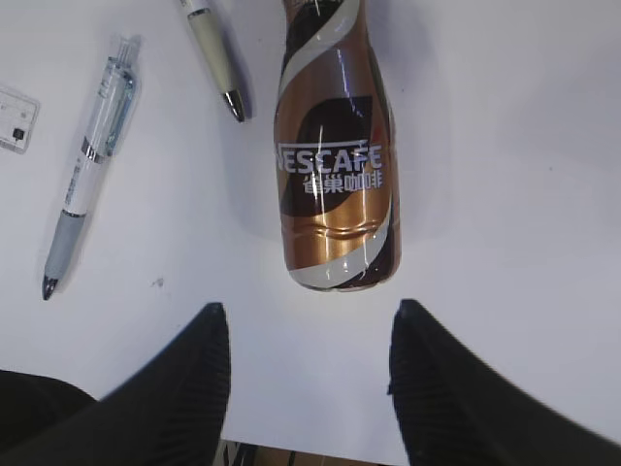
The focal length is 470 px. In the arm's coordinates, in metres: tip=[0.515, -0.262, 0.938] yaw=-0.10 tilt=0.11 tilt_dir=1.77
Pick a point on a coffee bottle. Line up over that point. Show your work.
Coffee bottle: at (335, 155)
Where the gripper would land: (310, 206)
Error right in the picture ≈ 0.011 m
Error up in the picture ≈ 0.022 m
Picture right, in the arm's axes = (cos(yaw), sin(yaw)) = (cos(-0.10), sin(-0.10)) = (0.995, -0.100)
Picture up, in the arm's axes = (-sin(yaw), cos(yaw)) = (0.100, 0.995)
Move = error right · picture right + error up · picture up = 0.011 · (0.995, -0.100) + 0.022 · (0.100, 0.995) = (0.013, 0.021) m
Goal = tip + move = (0.515, -0.262) + (0.013, 0.021) = (0.528, -0.241) m
Length of the move = √(0.013² + 0.021²) = 0.025 m
Already lined up (within 0.02 m)? 0.025 ≥ 0.02, so no
